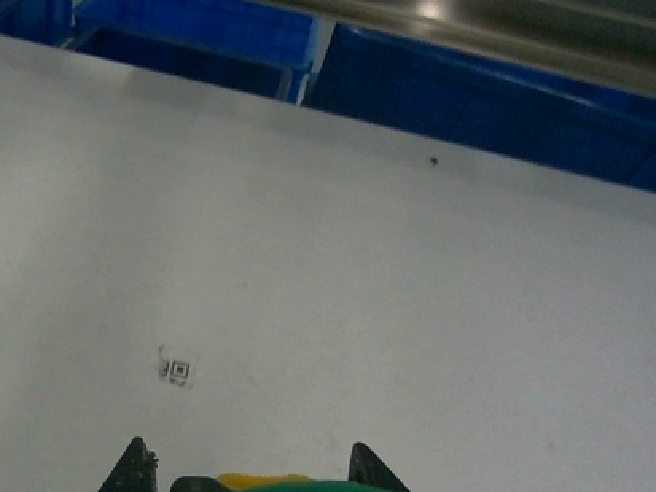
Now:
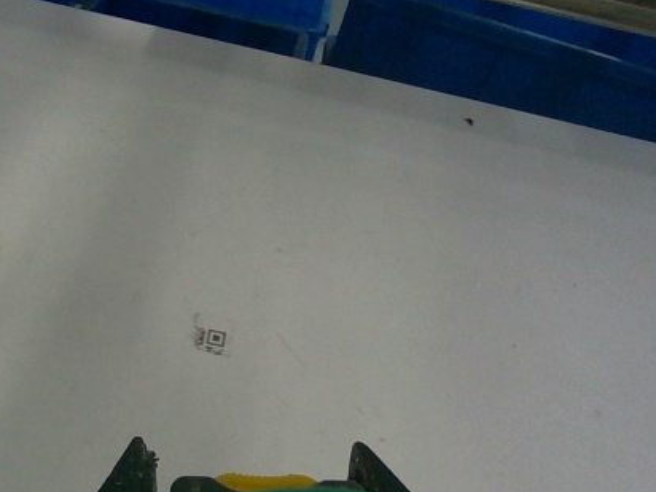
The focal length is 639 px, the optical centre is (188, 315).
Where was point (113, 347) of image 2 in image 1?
[80, 378]
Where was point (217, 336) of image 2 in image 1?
[181, 368]
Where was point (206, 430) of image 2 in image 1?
[167, 460]
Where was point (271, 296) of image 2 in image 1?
[236, 329]
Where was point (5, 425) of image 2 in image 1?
out of view
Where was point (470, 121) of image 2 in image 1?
[435, 161]
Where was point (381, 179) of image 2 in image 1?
[347, 216]
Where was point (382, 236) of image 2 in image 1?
[346, 271]
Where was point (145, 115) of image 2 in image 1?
[120, 152]
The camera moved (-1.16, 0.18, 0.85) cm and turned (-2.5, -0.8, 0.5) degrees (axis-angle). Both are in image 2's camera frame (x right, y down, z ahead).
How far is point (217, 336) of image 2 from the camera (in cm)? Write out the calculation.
In image 1: (181, 368)
Lens distortion: small
With the camera's turn undone = (181, 368) rotated by (2.5, 0.8, -0.5) degrees = (190, 340)
Disparity in x = 190 − 217 = -27 px
Pixels from centre = 190 − 188 = 2 px
Depth = (focal length × move right − pixels from centre × move ahead) / disparity = (639 × (-1.16) − 2 × 0.85) / (-27) = (-741.24 − 1.7) / (-27) = -742.94 / (-27) = 27.5 cm
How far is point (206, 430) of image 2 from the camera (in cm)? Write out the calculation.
In image 1: (167, 460)
Lens distortion: small
With the camera's turn undone = (167, 460) rotated by (2.5, 0.8, -0.5) degrees = (177, 431)
Disparity in x = 177 − 206 = -29 px
Pixels from centre = 177 − 188 = -11 px
Depth = (focal length × move right − pixels from centre × move ahead) / disparity = (639 × (-1.16) − (-11) × 0.85) / (-29) = (-741.24 − (-9.35)) / (-29) = -731.89 / (-29) = 25.2 cm
